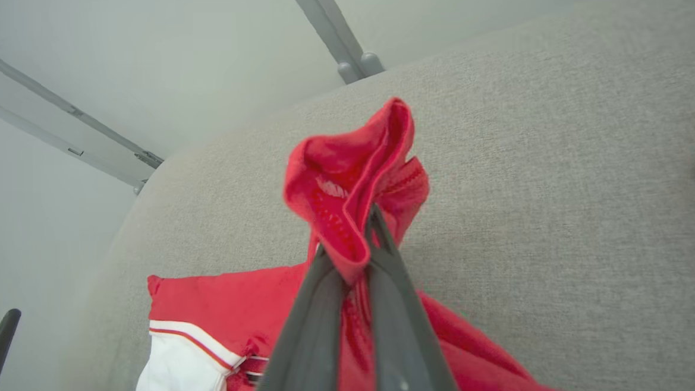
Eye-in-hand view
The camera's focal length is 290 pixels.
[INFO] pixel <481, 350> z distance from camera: 0.179 m
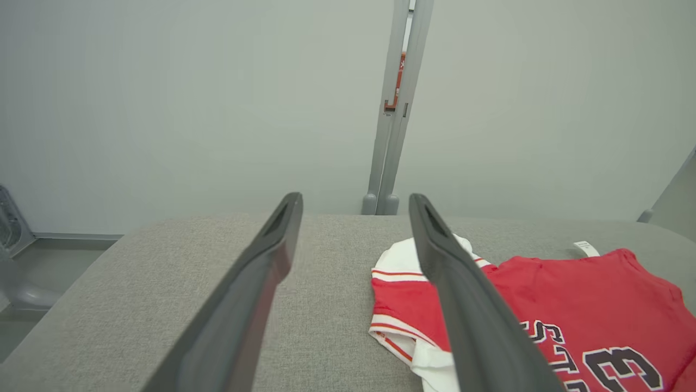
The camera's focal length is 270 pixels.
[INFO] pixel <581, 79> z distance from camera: 0.652 m
